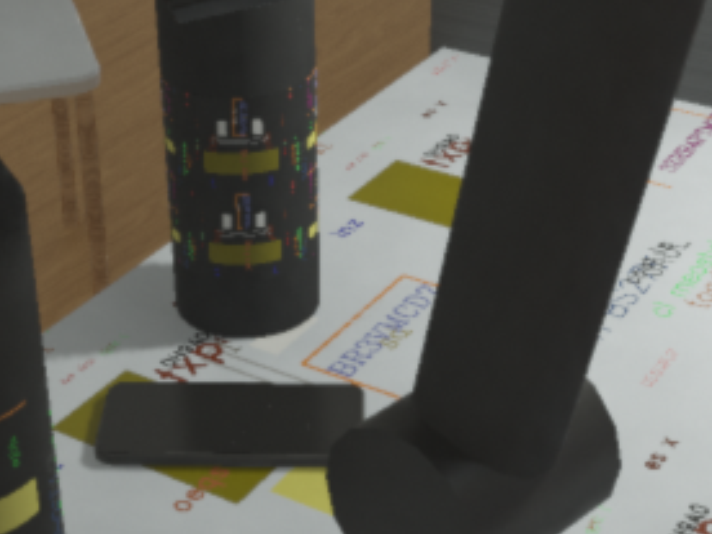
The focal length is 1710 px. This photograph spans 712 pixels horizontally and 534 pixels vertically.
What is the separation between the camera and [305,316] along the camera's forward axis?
1.014 m

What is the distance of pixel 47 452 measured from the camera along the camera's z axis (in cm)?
70.6

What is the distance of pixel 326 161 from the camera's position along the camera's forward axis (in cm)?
119.6

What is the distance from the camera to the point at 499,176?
0.563 meters

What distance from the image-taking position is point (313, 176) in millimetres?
980

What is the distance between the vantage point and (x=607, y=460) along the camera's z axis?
26.54 inches

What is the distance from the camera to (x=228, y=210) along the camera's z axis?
0.957 metres
